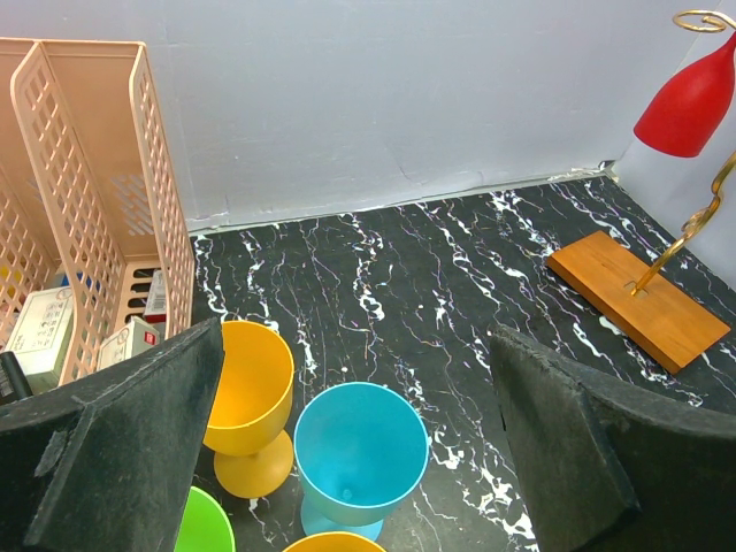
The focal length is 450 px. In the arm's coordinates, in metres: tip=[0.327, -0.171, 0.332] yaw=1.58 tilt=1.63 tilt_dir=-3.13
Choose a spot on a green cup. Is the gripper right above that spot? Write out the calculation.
Green cup: at (205, 529)
Going straight down, the gripper lands at: (323, 498)
Offset right in the image ≈ -0.068 m
Offset up in the image ≈ -0.014 m
Image right, in the arm's axes = (cos(yaw), sin(yaw)) = (cos(1.58), sin(1.58)) = (-0.009, 1.000)
Image up, in the arm's axes = (-sin(yaw), cos(yaw)) = (-1.000, -0.009)
Move = offset right · image right + offset up · image up = -0.068 · (-0.009, 1.000) + (-0.014) · (-1.000, -0.009) = (0.015, -0.068) m
Goal = tip + move = (0.327, -0.171) + (0.015, -0.068) = (0.342, -0.239) m
Distance to move = √(0.015² + (-0.068)²) = 0.070 m
Lined up (within 0.02 m)? 0.070 ≥ 0.02, so no
